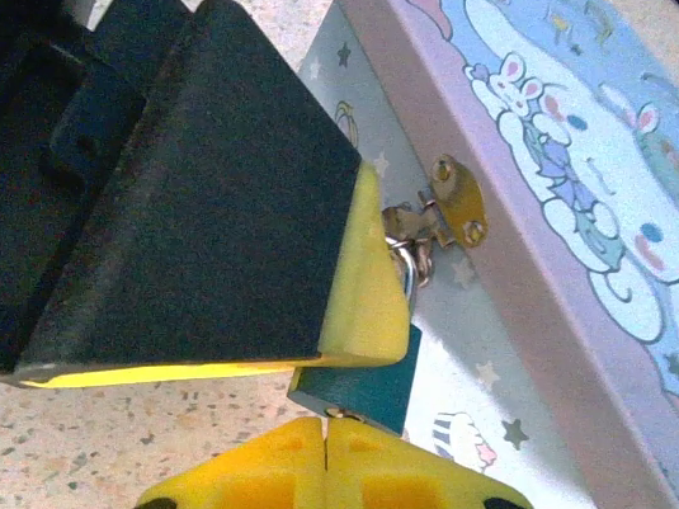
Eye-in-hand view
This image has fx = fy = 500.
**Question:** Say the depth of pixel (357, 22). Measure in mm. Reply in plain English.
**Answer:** Pixel (357, 22) is at a depth of 141 millimeters.

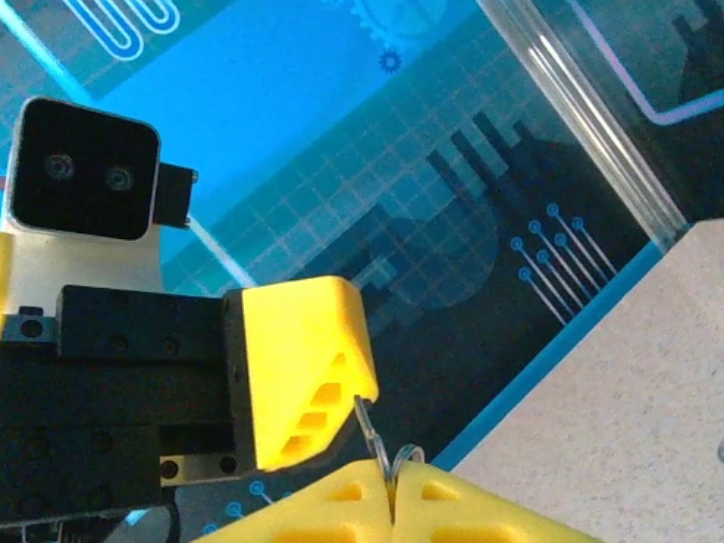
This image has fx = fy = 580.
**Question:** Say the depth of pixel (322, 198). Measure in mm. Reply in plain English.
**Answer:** Pixel (322, 198) is at a depth of 737 millimeters.

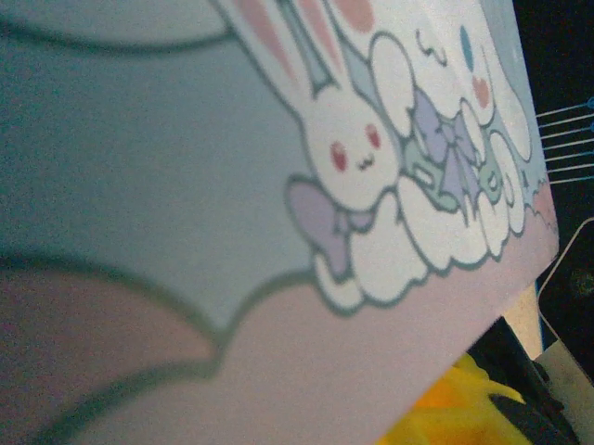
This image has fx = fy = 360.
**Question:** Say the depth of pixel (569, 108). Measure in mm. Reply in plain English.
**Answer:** Pixel (569, 108) is at a depth of 547 millimeters.

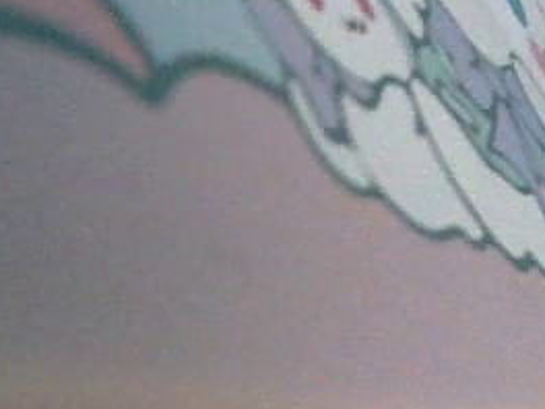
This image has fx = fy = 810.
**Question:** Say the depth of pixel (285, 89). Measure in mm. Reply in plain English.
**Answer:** Pixel (285, 89) is at a depth of 51 millimeters.

